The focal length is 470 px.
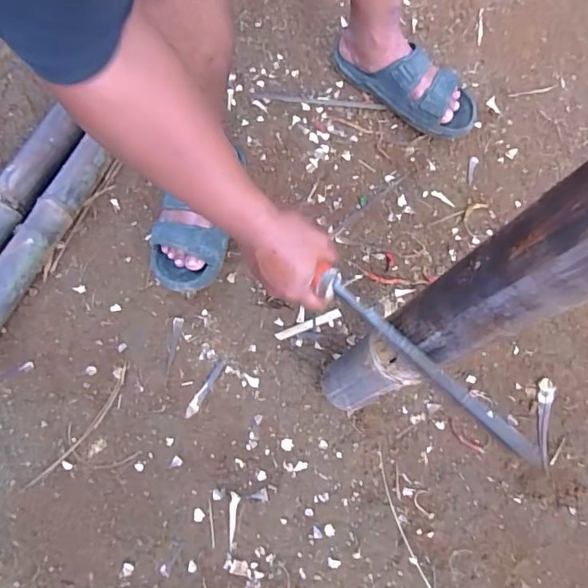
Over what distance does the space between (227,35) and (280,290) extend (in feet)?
1.03

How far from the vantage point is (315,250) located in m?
0.49

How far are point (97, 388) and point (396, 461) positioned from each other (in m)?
0.45

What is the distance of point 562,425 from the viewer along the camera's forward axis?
705 millimetres

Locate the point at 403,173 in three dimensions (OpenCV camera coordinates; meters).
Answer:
(0.192, -0.212, 0.829)

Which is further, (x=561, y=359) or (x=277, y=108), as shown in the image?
(x=277, y=108)

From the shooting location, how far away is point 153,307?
743mm

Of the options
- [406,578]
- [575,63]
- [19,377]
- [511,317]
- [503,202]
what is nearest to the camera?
[511,317]

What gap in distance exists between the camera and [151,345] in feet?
2.38

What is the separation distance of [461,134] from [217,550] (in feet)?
2.51

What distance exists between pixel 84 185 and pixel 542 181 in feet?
2.55

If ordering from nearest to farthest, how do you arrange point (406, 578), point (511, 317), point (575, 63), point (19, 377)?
1. point (511, 317)
2. point (406, 578)
3. point (19, 377)
4. point (575, 63)

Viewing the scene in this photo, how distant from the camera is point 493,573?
0.64m

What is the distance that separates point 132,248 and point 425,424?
0.54 meters

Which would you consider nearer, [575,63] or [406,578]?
[406,578]

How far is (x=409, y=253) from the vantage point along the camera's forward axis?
79.9 centimetres

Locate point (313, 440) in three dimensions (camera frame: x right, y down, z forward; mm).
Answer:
(28, 212, 684)

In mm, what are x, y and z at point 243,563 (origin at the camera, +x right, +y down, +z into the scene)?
(-68, 366, 640)

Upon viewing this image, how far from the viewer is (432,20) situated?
927 mm

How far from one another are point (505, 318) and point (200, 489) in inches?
19.68

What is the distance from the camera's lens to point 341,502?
659 mm

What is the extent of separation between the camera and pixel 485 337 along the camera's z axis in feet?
1.26

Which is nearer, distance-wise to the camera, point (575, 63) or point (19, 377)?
point (19, 377)
